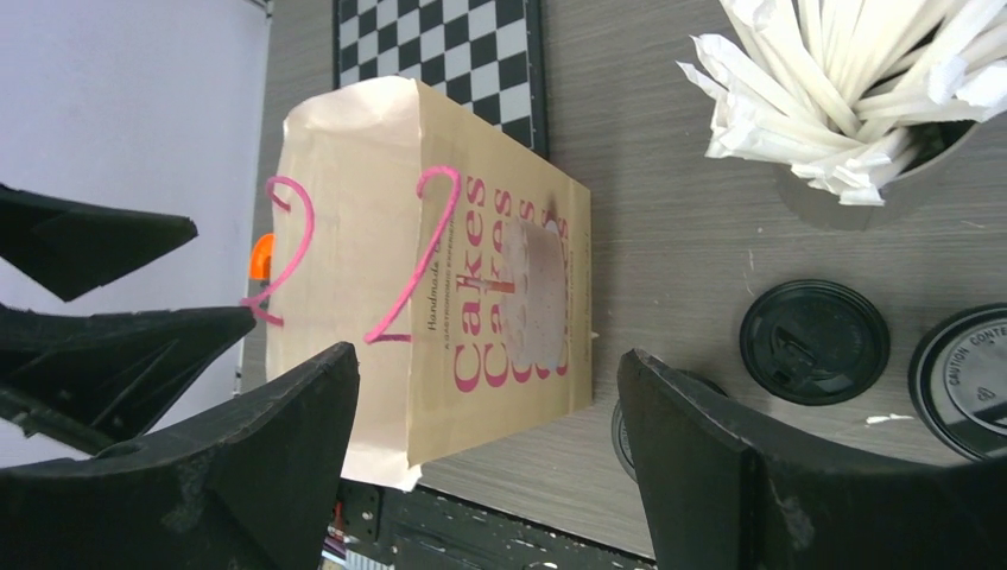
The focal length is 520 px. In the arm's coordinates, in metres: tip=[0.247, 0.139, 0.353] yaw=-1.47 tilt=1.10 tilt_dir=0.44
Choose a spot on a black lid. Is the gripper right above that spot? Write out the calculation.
Black lid: at (812, 327)
Going straight down, the gripper lands at: (714, 354)
Error right in the image ≈ 0.074 m
Error up in the image ≈ 0.020 m
Image right, in the arm's axes = (cos(yaw), sin(yaw)) = (cos(-1.47), sin(-1.47)) = (0.101, -0.995)
Image up, in the arm's axes = (-sin(yaw), cos(yaw)) = (0.995, 0.101)
Move = error right × image right + error up × image up = 0.074 × (0.101, -0.995) + 0.020 × (0.995, 0.101) = (0.027, -0.072) m
Goal = tip + move = (0.247, 0.139) + (0.027, -0.072) = (0.274, 0.067) m
Distance to move = √(0.027² + (-0.072)²) = 0.077 m
Lined up (within 0.02 m)? 0.077 ≥ 0.02, so no
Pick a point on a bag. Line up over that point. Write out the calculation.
Bag: at (463, 252)
Going straight down, the gripper lands at: (714, 354)
Error right in the image ≈ -0.100 m
Error up in the image ≈ 0.062 m
Image right, in the arm's axes = (cos(yaw), sin(yaw)) = (cos(-1.47), sin(-1.47)) = (0.101, -0.995)
Image up, in the arm's axes = (-sin(yaw), cos(yaw)) = (0.995, 0.101)
Move = error right × image right + error up × image up = -0.100 × (0.101, -0.995) + 0.062 × (0.995, 0.101) = (0.052, 0.106) m
Goal = tip + move = (0.247, 0.139) + (0.052, 0.106) = (0.299, 0.245) m
Distance to move = √(0.052² + 0.106²) = 0.118 m
Lined up before moving (within 0.02 m)? 0.118 ≥ 0.02, so no
